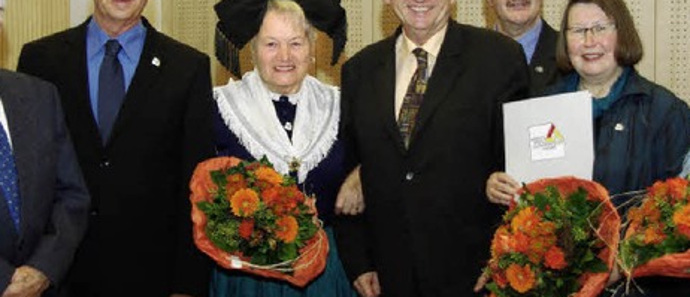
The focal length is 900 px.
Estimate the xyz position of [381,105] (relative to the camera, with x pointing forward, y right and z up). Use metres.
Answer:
(2.96, 0.12, 0.14)

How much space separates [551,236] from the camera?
235cm

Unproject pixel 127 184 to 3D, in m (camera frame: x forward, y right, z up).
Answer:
(3.07, -0.73, -0.12)

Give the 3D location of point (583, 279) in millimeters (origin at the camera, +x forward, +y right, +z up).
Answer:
(2378, 630, -348)

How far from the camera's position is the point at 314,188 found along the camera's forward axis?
3132mm

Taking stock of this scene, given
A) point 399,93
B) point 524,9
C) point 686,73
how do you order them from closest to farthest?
1. point 399,93
2. point 524,9
3. point 686,73

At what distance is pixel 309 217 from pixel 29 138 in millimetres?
901

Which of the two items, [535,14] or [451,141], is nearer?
[451,141]

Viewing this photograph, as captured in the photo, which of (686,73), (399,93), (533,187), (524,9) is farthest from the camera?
(686,73)

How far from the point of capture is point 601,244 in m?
2.38

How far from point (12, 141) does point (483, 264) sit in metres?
1.51

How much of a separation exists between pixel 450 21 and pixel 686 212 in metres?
1.18

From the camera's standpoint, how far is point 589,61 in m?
2.85

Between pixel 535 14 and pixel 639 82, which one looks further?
pixel 535 14

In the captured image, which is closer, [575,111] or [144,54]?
[575,111]

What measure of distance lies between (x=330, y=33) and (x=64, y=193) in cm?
108

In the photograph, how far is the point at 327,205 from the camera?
10.4 ft

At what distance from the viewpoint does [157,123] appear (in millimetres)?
3087

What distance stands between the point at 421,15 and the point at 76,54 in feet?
3.97

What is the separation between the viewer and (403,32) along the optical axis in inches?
123

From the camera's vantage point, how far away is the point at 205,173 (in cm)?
284

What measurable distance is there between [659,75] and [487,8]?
111cm

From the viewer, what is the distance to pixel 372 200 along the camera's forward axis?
2981 mm
